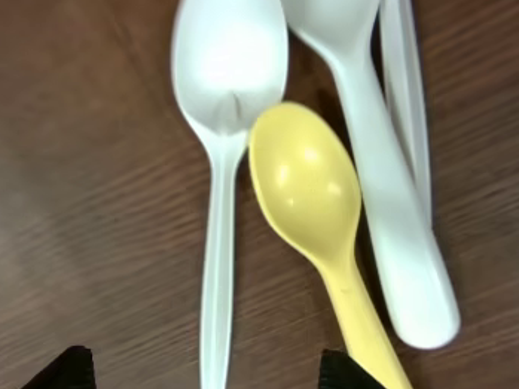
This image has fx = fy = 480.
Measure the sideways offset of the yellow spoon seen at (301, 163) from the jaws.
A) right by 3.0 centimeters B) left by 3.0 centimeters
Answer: A
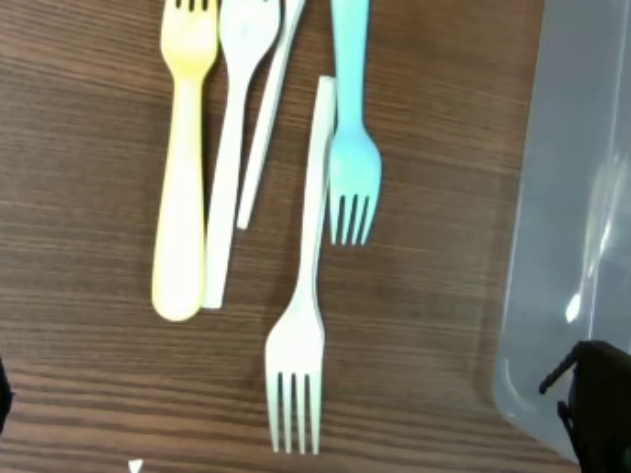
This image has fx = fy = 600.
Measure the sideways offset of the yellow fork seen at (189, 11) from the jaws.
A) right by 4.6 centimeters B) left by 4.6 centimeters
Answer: B
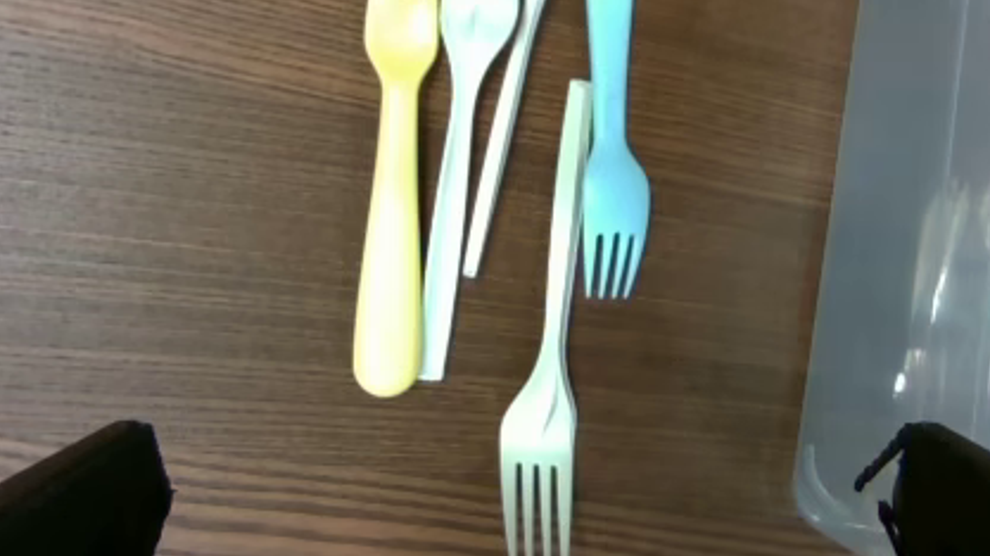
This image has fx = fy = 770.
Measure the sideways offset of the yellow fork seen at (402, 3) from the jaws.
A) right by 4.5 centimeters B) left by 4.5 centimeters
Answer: B
